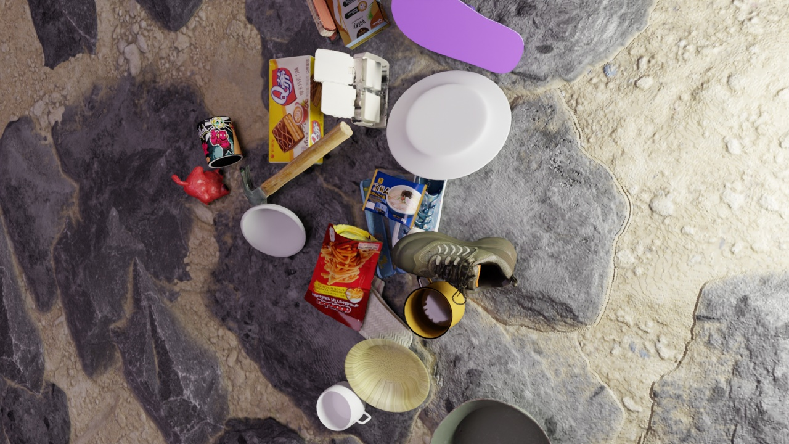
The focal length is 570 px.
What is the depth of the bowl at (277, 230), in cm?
128.0
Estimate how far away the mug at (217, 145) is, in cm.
134.9
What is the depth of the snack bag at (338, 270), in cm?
116.9
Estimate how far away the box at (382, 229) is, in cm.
116.8
